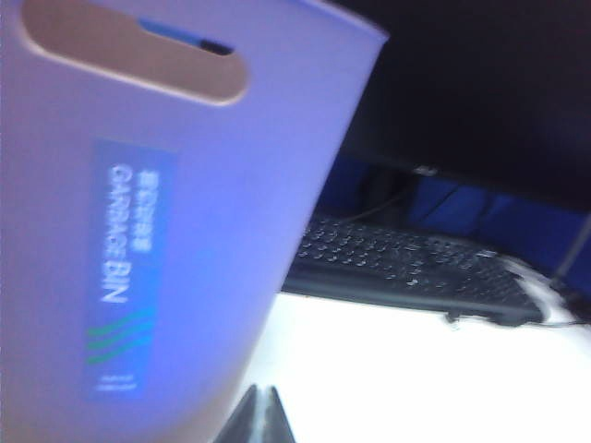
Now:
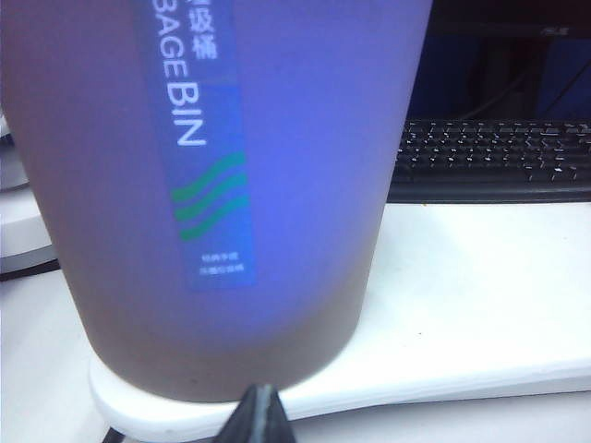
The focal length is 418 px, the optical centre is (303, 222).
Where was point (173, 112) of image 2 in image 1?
[104, 280]
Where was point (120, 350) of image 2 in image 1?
out of view
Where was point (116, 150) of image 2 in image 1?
[47, 294]
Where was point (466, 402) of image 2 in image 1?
out of view
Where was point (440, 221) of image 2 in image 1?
[313, 317]
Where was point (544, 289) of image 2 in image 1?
[380, 394]
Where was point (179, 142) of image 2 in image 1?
[102, 299]
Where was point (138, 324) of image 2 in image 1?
[26, 419]
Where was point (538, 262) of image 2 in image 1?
[381, 367]
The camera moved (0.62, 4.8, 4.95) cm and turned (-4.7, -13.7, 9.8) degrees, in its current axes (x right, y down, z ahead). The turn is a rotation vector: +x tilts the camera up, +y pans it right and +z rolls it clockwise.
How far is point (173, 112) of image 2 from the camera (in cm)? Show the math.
Match in image 1: (104, 280)
Lens distortion: small
With the camera's turn undone = (104, 280) rotated by (4.7, 13.7, -9.8) degrees = (225, 264)
Shift in y = 264 - 112 = 152 px
Pixels from centre = 264 - 222 = 42 px
Depth = (focal length * move down - pixels from centre * move ahead) / shift = (418 * 4.8 - 42 * 4.95) / 152 = (2006.4 - 207.9) / 152 = 1798.5 / 152 = 11.8 cm
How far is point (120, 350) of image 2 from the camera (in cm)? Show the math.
Match in image 1: out of view, so can't triangulate
Estimated depth ≈ 19.1 cm
